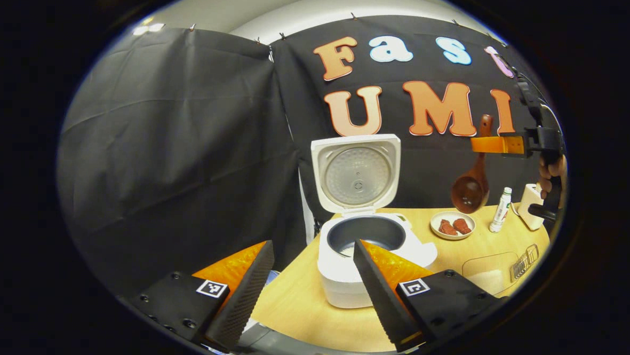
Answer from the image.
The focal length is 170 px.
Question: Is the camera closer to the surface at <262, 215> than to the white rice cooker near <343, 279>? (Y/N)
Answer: N

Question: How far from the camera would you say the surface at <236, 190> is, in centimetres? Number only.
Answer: 74

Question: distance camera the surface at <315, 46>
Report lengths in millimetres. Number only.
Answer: 803

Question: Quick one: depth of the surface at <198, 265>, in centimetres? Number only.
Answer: 52

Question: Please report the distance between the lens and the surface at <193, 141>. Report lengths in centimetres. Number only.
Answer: 52

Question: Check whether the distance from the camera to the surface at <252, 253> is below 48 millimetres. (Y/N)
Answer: N

